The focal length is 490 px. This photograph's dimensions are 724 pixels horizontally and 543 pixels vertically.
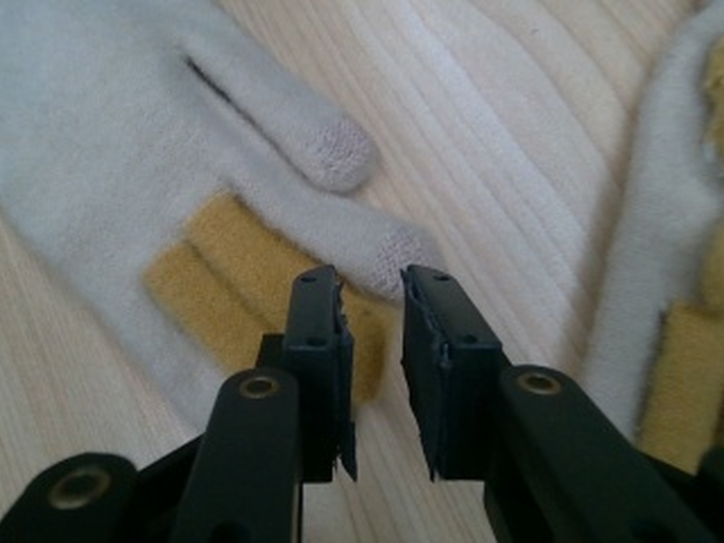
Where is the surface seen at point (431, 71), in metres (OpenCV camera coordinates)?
(0.021, -0.061, 0.151)

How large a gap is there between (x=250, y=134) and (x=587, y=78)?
10.1 centimetres

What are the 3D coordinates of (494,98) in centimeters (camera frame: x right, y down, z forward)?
(3.9, -5.1, 14.9)

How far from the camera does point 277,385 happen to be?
68 mm

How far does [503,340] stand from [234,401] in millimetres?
91

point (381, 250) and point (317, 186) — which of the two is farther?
point (317, 186)

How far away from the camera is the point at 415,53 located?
0.152m

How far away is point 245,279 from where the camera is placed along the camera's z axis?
13.2 centimetres

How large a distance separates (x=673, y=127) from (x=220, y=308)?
13.2cm

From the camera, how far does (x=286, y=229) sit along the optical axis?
13.8 cm

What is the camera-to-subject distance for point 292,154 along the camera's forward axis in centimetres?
14.3

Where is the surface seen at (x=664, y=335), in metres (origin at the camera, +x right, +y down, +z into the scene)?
(0.075, 0.016, 0.127)

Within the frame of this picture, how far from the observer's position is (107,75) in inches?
5.54

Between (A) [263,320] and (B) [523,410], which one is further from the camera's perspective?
(A) [263,320]

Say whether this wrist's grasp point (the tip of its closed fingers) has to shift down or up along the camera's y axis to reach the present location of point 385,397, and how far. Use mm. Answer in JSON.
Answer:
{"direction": "down", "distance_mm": 27}

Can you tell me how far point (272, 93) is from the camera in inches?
5.72

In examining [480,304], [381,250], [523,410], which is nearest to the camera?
[523,410]

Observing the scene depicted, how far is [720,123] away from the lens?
0.422 feet

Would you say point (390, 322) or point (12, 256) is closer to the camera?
point (390, 322)

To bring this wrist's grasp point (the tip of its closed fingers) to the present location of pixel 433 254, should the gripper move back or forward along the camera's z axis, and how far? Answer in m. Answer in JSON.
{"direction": "forward", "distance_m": 0.026}

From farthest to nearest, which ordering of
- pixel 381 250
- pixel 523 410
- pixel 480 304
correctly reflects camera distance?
pixel 480 304 > pixel 381 250 > pixel 523 410

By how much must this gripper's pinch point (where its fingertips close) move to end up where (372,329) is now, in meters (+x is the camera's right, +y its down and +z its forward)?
(0.001, 0.007, 0.005)

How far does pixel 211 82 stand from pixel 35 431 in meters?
0.115

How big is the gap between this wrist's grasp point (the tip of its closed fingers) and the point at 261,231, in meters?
0.043

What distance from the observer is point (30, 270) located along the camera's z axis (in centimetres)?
14.3

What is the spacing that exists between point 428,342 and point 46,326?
0.120 m
